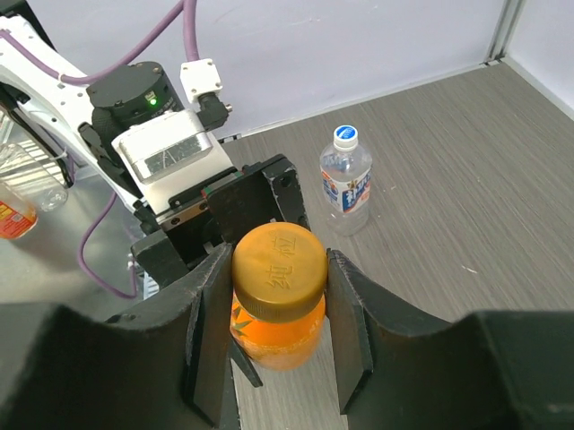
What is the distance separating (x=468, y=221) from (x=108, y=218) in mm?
661

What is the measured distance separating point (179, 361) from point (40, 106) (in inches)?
19.38

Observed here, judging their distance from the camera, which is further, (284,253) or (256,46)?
(256,46)

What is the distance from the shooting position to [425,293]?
507 millimetres

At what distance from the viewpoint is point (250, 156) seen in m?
0.72

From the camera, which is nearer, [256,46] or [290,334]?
[290,334]

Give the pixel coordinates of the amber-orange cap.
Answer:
[277, 268]

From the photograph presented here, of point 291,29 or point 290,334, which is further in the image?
point 291,29

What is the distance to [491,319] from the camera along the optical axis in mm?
33

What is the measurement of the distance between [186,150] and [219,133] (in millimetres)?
669

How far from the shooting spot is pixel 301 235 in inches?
5.59

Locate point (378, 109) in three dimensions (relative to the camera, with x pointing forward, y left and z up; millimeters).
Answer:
(744, -192, 223)

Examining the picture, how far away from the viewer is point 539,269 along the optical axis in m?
0.50

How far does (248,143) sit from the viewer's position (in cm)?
74.8

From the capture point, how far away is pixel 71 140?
1.460 feet

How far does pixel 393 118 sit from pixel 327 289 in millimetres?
653

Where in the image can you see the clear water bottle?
(346, 188)

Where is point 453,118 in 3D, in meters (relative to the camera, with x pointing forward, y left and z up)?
(0.695, -0.329, 0.191)

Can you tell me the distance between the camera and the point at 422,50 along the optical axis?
77.6cm
